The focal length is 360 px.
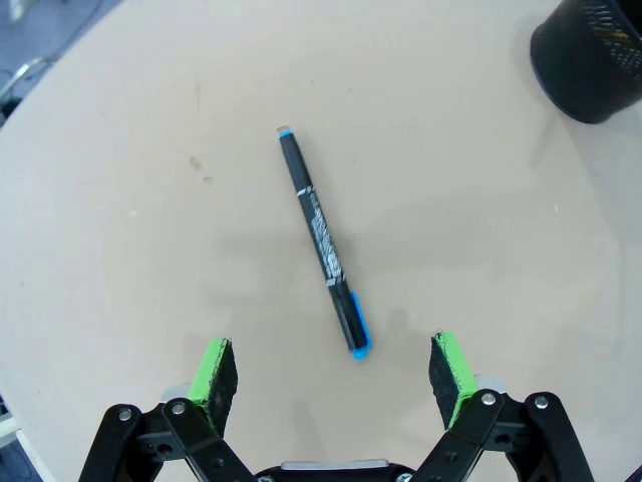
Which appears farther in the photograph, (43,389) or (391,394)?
(43,389)

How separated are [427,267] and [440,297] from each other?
0.76 inches

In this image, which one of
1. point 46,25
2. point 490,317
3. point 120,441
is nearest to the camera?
point 120,441

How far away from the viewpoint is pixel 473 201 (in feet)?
0.65

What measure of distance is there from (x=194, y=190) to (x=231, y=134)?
0.04 meters

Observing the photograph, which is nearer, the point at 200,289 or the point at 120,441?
the point at 120,441

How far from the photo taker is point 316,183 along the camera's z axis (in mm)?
205

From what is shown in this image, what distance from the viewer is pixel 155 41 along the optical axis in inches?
8.40

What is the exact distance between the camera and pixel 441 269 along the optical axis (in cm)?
20.0

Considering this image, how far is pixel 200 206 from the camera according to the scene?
0.695 ft

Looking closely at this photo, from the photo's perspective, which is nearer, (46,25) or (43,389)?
(43,389)

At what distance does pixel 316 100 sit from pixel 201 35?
98 millimetres

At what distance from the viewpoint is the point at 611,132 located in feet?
0.61

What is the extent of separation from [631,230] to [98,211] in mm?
371

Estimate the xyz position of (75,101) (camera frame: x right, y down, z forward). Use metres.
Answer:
(-0.189, -0.111, 0.220)

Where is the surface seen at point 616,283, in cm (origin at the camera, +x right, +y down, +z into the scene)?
(20.2, 2.6, 18.8)

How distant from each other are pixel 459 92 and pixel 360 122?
65mm

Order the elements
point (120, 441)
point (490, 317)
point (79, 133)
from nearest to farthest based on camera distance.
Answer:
point (120, 441)
point (490, 317)
point (79, 133)

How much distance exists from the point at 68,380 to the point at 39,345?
0.04 meters

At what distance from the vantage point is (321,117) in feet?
0.67

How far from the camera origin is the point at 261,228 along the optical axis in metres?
0.21

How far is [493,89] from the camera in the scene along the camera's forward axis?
194 mm

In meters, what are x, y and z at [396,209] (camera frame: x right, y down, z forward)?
(0.043, -0.020, 0.201)
